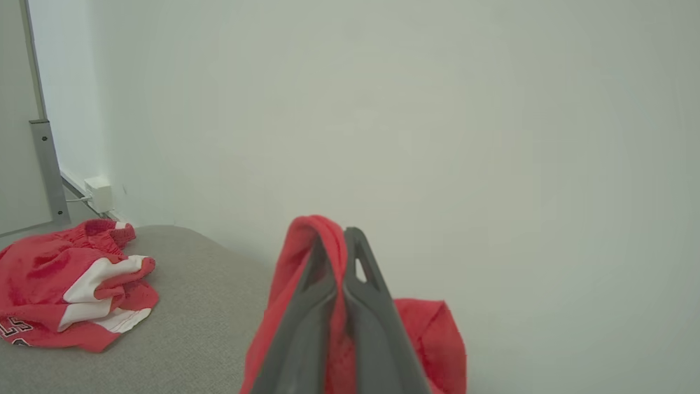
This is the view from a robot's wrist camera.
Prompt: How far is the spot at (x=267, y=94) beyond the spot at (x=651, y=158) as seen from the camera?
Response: Approx. 28.9 cm.

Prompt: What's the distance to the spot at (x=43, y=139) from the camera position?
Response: Approx. 86.6 cm.

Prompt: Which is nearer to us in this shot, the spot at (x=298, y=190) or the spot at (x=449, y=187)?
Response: The spot at (x=449, y=187).

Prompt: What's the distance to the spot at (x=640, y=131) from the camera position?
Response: Approx. 32.3 cm.

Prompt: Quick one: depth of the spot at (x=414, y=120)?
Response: Approx. 45.8 cm.

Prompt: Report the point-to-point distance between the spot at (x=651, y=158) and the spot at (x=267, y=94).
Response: Approx. 53.6 cm.

